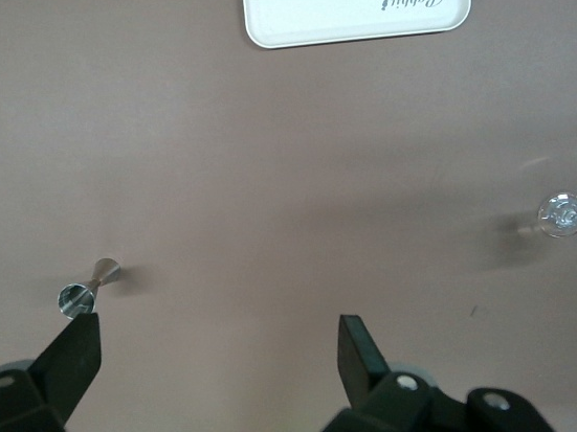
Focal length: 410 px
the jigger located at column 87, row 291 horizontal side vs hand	left
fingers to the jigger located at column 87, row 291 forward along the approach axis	34.1 centimetres
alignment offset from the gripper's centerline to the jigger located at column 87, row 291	19.1 centimetres left / 10.3 centimetres down
